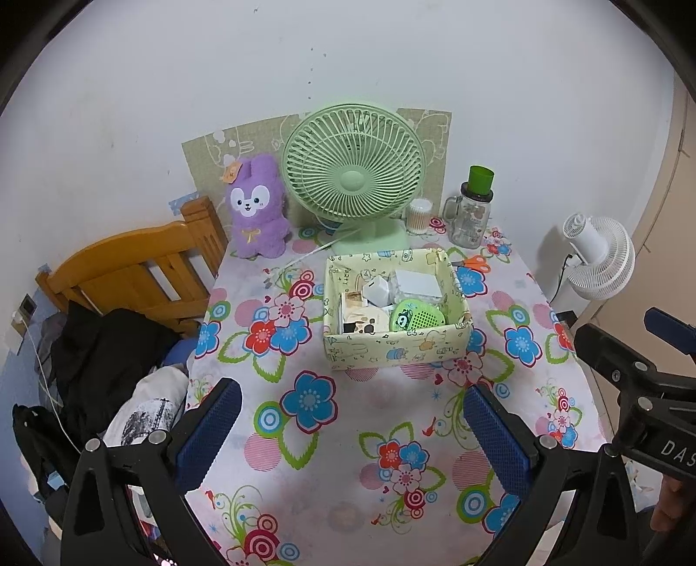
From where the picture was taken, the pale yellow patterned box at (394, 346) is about 0.343 metres away.
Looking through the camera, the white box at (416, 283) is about 0.414 metres away.
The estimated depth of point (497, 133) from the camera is 0.477 metres.
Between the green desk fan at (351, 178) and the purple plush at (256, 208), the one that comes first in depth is the green desk fan.
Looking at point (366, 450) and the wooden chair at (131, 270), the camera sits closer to point (366, 450).
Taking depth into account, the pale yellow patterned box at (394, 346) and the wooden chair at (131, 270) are 0.803 metres apart.
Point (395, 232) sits 0.580 metres from the camera.
